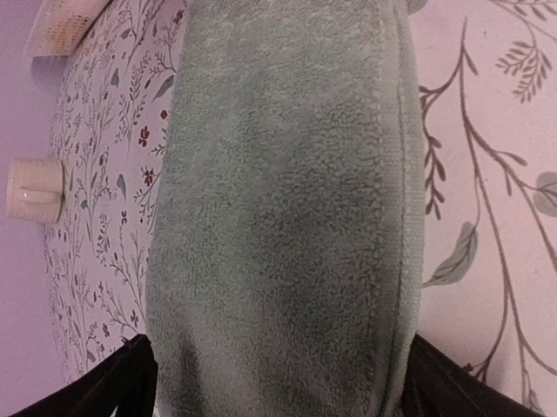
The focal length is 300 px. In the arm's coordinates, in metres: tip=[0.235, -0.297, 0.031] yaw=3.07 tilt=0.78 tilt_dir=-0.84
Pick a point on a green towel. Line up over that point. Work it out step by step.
Green towel: pixel (285, 277)
Spot straight below the gripper: (302, 339)
Offset right in the picture ~ -0.008 m
Offset up in the picture ~ 0.025 m
Picture right, in the arm's axes = (cos(yaw), sin(yaw)) = (cos(3.07), sin(3.07)) = (-0.997, 0.072)
Picture up, in the arm's axes = (-sin(yaw), cos(yaw)) = (-0.072, -0.997)
Move = offset right * picture right + offset up * picture up = -0.008 * (-0.997, 0.072) + 0.025 * (-0.072, -0.997) = (0.006, -0.026) m
New position = tip + move = (0.235, -0.297) + (0.006, -0.026) = (0.241, -0.323) m
Length of the move = sqrt(0.006**2 + (-0.026)**2) = 0.027 m
Lined up before the move (within 0.02 m)? 0.027 >= 0.02, so no
